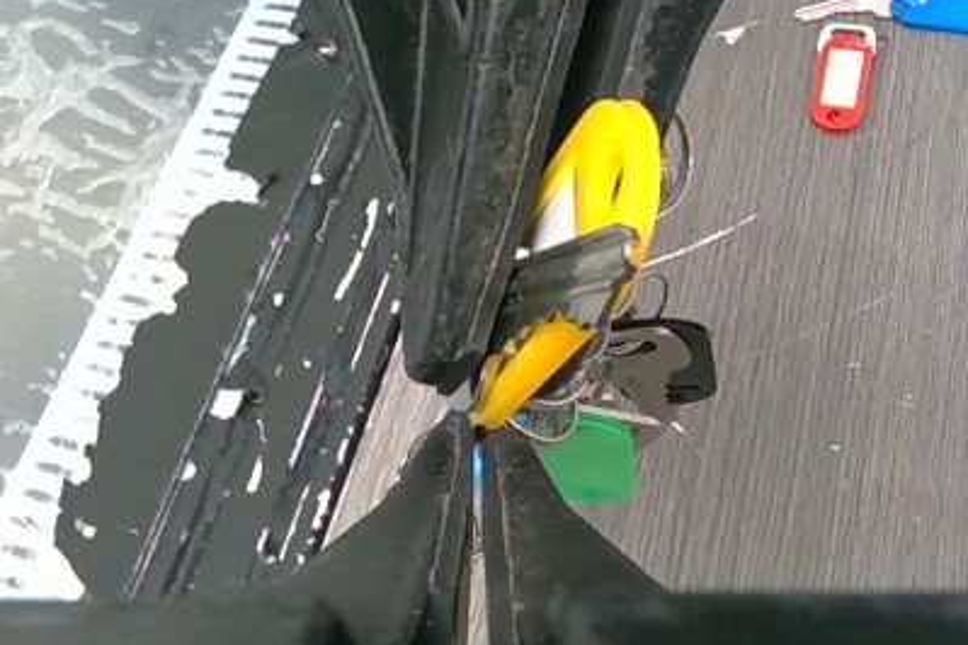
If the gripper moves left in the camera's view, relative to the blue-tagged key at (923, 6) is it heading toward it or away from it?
away from it
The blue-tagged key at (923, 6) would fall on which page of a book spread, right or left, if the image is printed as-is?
right
